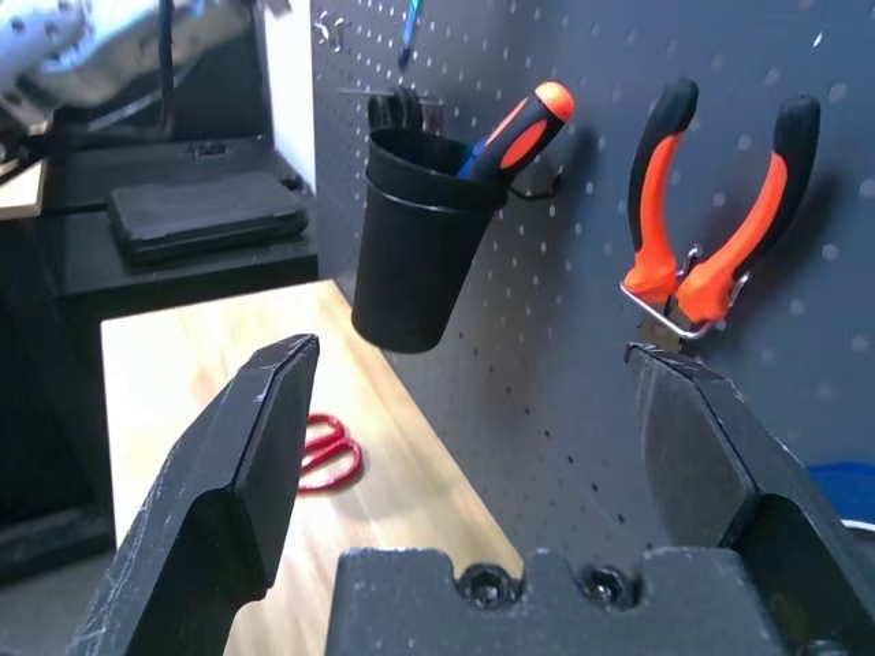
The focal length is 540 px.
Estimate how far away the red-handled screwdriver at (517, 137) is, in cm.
28.2
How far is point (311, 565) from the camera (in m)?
0.43
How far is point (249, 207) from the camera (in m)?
1.02
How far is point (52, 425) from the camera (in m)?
0.94
